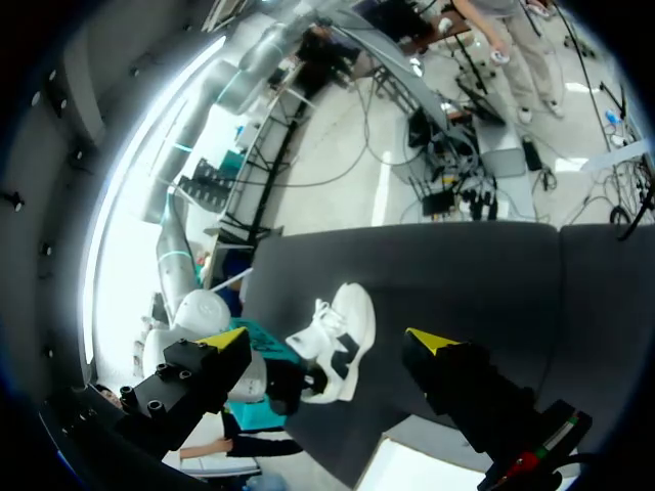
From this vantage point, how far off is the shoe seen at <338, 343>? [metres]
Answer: 0.412
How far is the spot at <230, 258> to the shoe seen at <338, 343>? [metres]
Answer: 2.702
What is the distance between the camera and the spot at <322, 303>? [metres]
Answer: 0.460
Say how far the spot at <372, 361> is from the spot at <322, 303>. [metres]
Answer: 0.170
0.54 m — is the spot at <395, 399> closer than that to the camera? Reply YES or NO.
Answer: YES.
